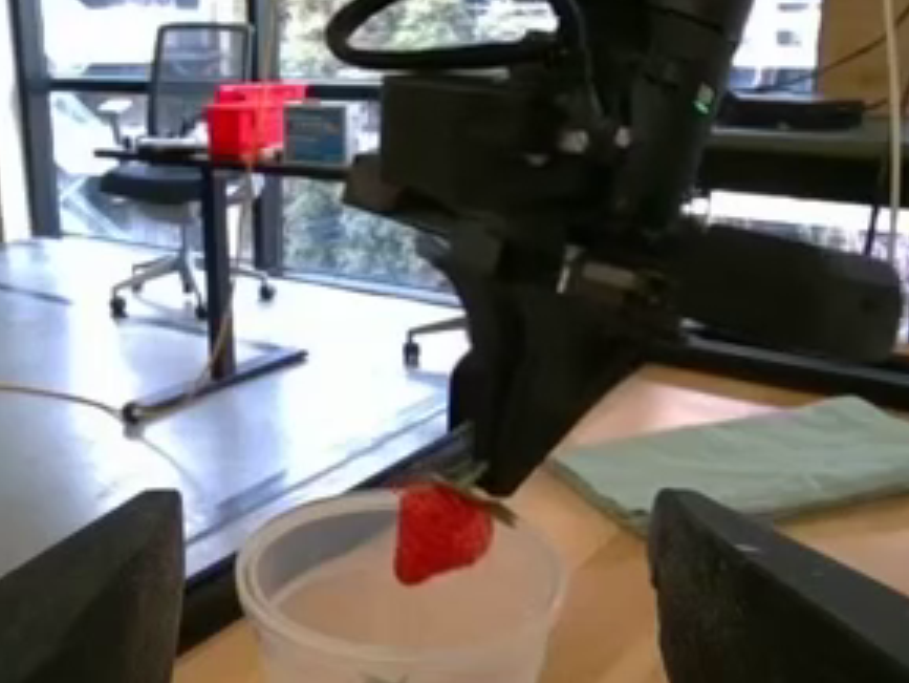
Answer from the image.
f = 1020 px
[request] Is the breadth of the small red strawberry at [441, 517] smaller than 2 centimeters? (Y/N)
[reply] N
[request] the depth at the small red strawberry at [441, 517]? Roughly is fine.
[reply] 34 centimeters
